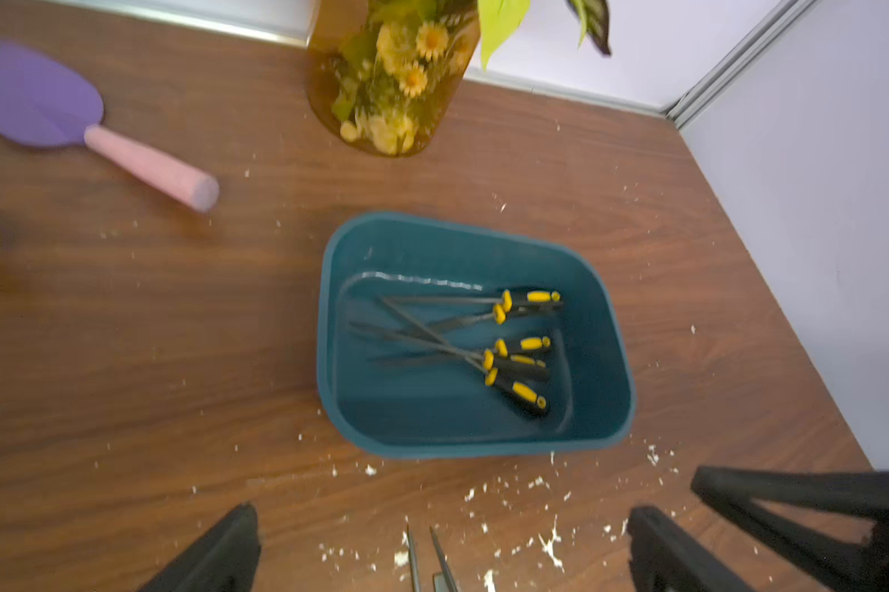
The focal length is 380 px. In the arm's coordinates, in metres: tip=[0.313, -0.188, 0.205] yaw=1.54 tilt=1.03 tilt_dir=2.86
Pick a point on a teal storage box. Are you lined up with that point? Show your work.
Teal storage box: at (406, 411)
Where the gripper would land if lowered vertically: (327, 523)
Gap right in the picture ≈ 0.049 m
Gap up in the picture ≈ 0.071 m
Picture right, in the arm's axes = (cos(yaw), sin(yaw)) = (cos(1.54), sin(1.54)) = (0.031, 1.000)
Picture up, in the arm's axes = (-sin(yaw), cos(yaw)) = (-1.000, 0.031)
Move = gap right × picture right + gap up × picture up = 0.049 × (0.031, 1.000) + 0.071 × (-1.000, 0.031) = (-0.069, 0.051) m
Goal = tip + move = (0.313, -0.188) + (-0.069, 0.051) = (0.244, -0.137) m
Distance to move = √((-0.069)² + 0.051²) = 0.086 m
Lined up (within 0.02 m)? 0.086 ≥ 0.02, so no
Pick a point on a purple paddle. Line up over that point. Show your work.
Purple paddle: at (16, 89)
Where the gripper would land if lowered vertically: (327, 523)
Gap right in the picture ≈ -0.266 m
Gap up in the picture ≈ 0.264 m
Picture right, in the arm's axes = (cos(yaw), sin(yaw)) = (cos(1.54), sin(1.54)) = (0.031, 1.000)
Picture up, in the arm's axes = (-sin(yaw), cos(yaw)) = (-1.000, 0.031)
Move = gap right × picture right + gap up × picture up = -0.266 × (0.031, 1.000) + 0.264 × (-1.000, 0.031) = (-0.272, -0.258) m
Goal = tip + move = (0.313, -0.188) + (-0.272, -0.258) = (0.041, -0.446) m
Distance to move = √((-0.272)² + (-0.258)²) = 0.375 m
Already lined up (within 0.02 m)? 0.375 ≥ 0.02, so no
